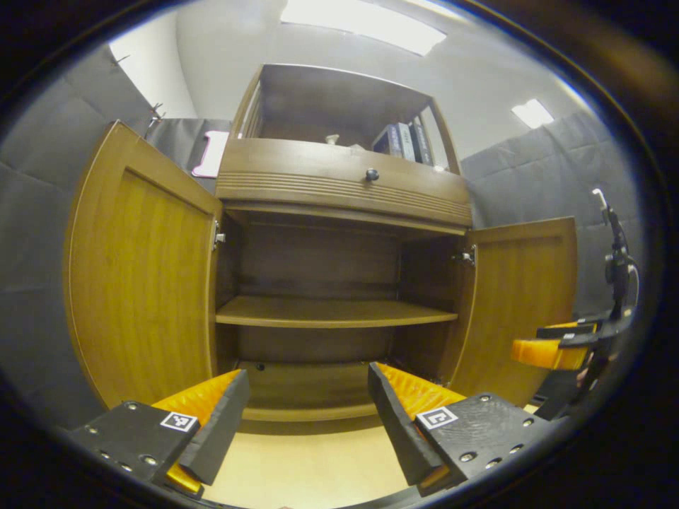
Question: how far away is the small round knob at pixel 372,174 from the camera in this shot
Answer: 43.8 centimeters.

Question: Find the distance between the small round knob at pixel 372,174 and the spot at 228,359.
Answer: 65.1 centimeters.

Question: Estimate the distance from the camera to the shoe cabinet at pixel 340,191.
Answer: 42.7 centimeters.

Question: Can you tell how far the spot at 121,223 is from the camera?
Answer: 12.8 centimeters.

Question: Tell me: the spot at 254,197 or the spot at 192,252, which is nearer the camera?
Answer: The spot at 192,252.

Question: Is the spot at 353,243 out past 40 centimeters from the camera? True or false?
Answer: True.

Question: Estimate the distance from the camera to the spot at 138,278.
Answer: 16.0 centimeters.

Question: Can you tell how far the spot at 268,262 is from the camera?
Answer: 74.5 centimeters.

